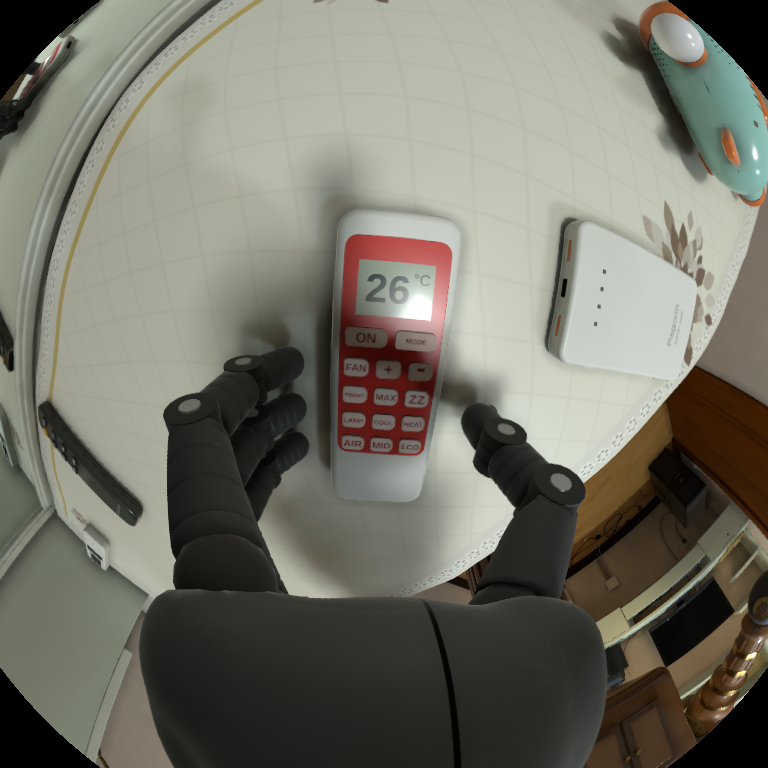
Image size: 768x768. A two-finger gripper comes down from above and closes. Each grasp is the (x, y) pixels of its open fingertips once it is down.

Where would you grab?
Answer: [[310, 366], [459, 377]]

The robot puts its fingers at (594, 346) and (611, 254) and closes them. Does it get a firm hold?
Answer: No

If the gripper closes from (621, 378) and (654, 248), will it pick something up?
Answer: Yes

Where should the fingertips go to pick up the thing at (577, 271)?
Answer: [[615, 380], [641, 238]]

